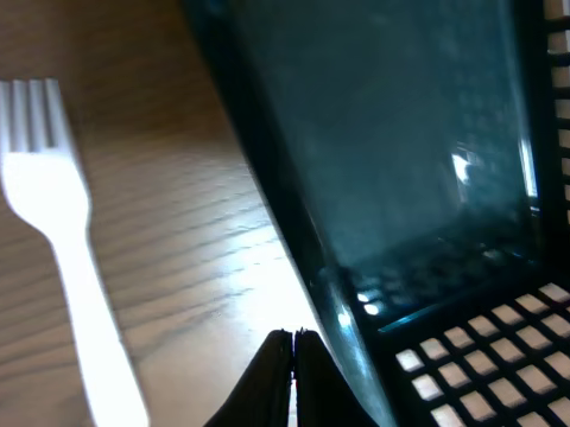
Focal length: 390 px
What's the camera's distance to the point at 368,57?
14.5cm
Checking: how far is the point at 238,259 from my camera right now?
16.6cm
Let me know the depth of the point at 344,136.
15.3cm
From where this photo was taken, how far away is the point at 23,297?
15.6cm
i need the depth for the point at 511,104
15.9cm
